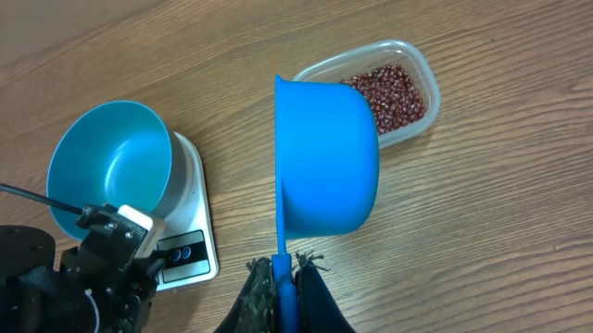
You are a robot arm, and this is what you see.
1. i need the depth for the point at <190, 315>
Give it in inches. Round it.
Somewhere near 15 in.
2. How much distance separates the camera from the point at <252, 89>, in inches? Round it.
Approximately 18 in.
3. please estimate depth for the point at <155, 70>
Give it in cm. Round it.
Somewhere near 50 cm.
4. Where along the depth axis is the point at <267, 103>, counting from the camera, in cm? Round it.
About 43 cm from the camera.
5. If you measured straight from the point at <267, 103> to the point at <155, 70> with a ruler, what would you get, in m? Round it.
Approximately 0.21 m.
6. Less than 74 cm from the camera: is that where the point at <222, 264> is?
yes
